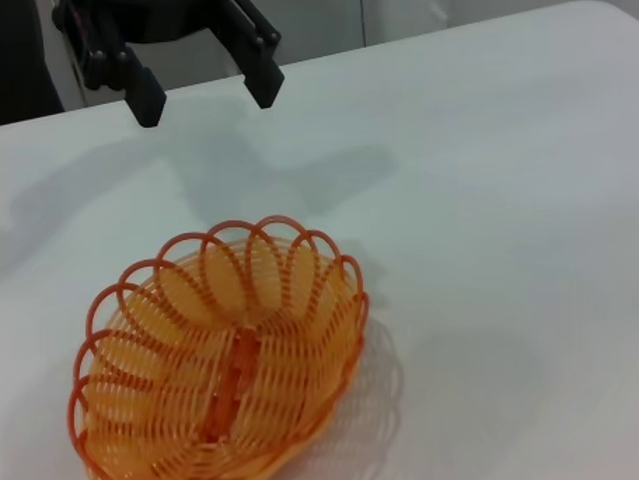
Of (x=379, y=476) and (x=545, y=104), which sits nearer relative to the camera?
(x=379, y=476)

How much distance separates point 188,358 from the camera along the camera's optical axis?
0.463 m

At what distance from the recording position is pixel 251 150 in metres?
0.662

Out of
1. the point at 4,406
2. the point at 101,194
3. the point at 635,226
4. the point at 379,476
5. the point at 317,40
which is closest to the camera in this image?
the point at 379,476

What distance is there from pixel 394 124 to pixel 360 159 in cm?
5.6

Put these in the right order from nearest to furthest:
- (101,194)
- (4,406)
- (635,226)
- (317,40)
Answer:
(4,406)
(635,226)
(101,194)
(317,40)

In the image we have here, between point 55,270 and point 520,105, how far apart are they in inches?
14.76

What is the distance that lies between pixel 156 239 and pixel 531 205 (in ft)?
0.826

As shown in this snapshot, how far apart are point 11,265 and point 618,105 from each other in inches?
18.13

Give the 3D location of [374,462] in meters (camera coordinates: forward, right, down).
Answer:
(0.405, 0.026, 0.106)

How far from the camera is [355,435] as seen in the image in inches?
16.51

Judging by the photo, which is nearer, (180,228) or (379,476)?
(379,476)

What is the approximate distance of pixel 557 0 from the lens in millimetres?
1066

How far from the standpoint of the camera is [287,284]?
48.0 cm

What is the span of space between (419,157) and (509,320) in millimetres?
186

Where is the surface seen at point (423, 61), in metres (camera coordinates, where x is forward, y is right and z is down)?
(0.764, 0.092, -0.159)

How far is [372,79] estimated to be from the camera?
0.744m

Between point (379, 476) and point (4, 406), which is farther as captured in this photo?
point (4, 406)

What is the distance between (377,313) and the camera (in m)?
0.492

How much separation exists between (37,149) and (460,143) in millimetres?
342

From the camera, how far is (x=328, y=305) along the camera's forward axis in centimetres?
46.5

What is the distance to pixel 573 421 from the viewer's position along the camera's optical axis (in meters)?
0.416

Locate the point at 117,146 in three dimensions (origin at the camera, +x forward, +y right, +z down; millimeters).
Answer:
(688, -165, -76)
